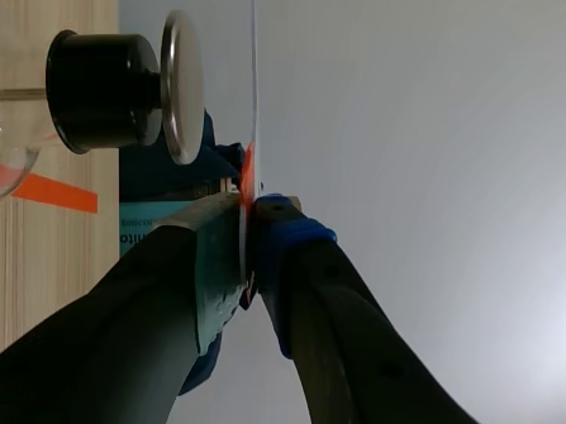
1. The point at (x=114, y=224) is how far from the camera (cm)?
Approx. 51.6cm
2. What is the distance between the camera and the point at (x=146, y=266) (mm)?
Approx. 89mm
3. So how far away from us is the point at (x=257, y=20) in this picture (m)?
Approx. 1.032m
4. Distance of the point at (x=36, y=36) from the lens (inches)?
Approx. 14.5in
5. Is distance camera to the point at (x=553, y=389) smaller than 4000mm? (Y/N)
Y
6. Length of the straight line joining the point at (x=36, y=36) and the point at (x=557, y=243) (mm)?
Approx. 1439mm
